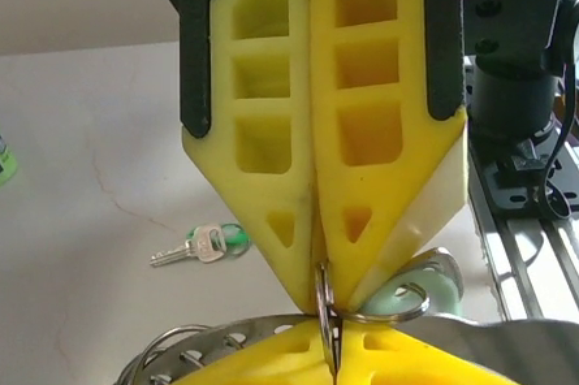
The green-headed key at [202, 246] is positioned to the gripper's left.
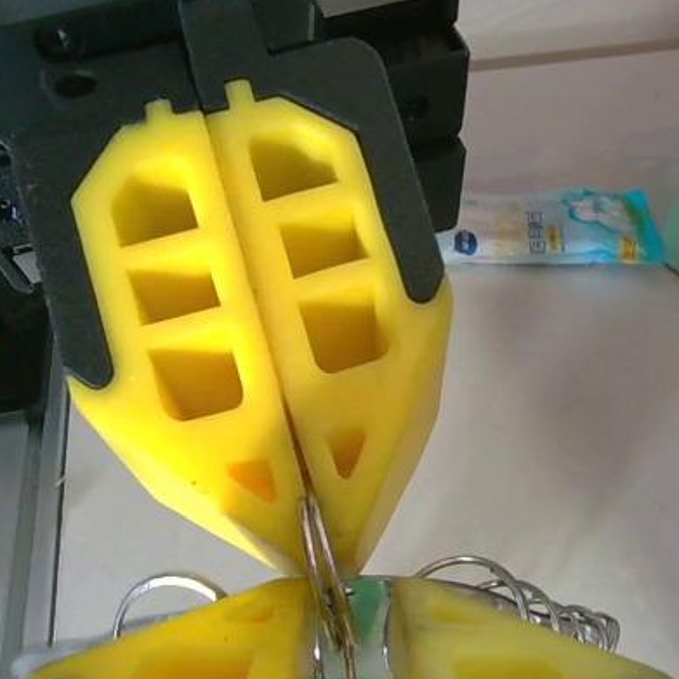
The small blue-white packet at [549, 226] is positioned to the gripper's right.
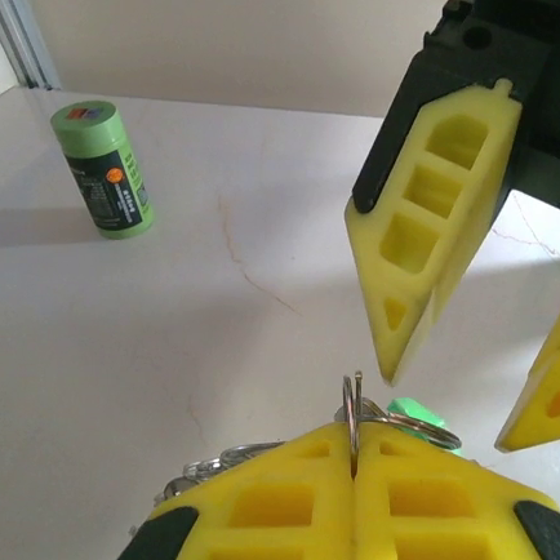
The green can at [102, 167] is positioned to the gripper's left.
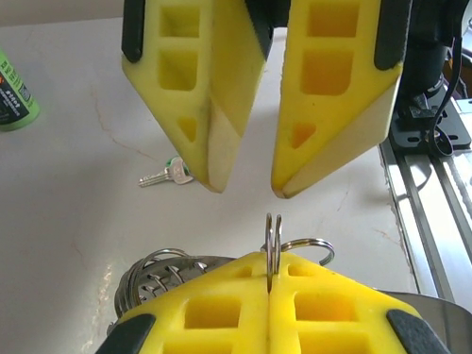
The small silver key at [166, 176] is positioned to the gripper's left.
